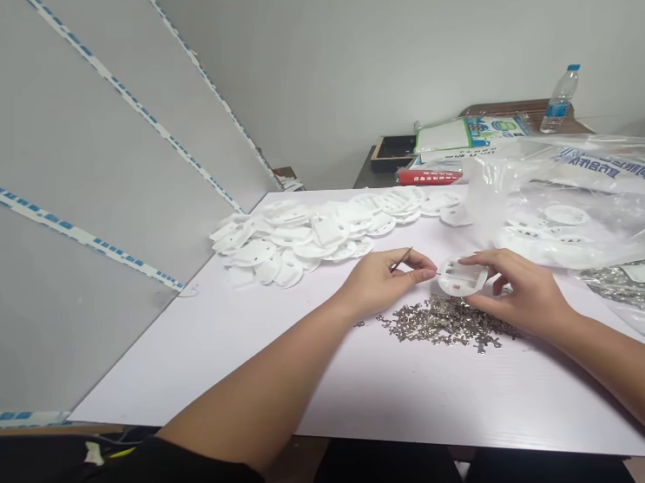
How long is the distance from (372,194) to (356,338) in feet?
1.125

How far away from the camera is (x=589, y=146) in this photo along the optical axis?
1.062ft

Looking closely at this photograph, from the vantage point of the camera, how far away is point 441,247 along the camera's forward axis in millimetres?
415

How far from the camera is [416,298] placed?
0.348 metres

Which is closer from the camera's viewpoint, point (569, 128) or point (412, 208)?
point (412, 208)

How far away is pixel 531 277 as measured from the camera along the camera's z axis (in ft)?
0.699

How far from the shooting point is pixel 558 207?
0.404m

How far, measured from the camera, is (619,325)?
0.750ft

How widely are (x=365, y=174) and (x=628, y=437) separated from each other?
38.86 inches

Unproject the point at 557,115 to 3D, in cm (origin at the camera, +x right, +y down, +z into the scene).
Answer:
(75.1, -55.3, 78.1)

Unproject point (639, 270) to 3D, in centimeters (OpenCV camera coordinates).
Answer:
(42.7, 4.8, 27.2)

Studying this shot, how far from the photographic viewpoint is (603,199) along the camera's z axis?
363mm

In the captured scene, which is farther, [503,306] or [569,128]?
[569,128]

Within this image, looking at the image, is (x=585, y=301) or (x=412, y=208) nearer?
(x=585, y=301)

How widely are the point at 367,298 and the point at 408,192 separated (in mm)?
306

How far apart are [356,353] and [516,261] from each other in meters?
0.226

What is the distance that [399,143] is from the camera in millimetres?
1134

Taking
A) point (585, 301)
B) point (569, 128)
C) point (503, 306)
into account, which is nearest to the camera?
point (503, 306)

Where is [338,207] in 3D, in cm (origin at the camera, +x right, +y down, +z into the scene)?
(3.1, -7.6, 49.5)

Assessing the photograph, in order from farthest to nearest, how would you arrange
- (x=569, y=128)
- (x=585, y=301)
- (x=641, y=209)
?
(x=569, y=128)
(x=641, y=209)
(x=585, y=301)

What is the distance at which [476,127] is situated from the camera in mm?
912

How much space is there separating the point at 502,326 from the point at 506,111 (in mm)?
1184

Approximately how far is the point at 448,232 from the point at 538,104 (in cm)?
108.3
